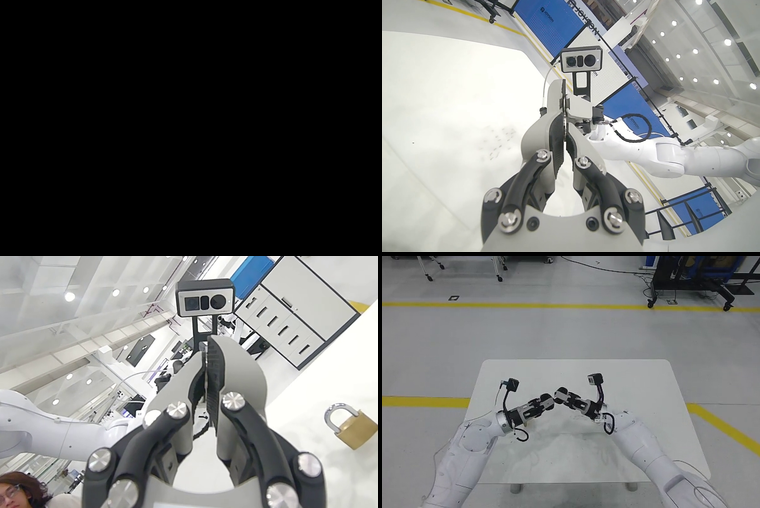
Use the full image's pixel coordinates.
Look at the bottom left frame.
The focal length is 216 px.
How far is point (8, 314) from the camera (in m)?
3.13
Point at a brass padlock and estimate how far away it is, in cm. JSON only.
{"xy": [352, 427], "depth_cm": 26.4}
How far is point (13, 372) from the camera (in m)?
3.62
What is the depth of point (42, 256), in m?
2.93
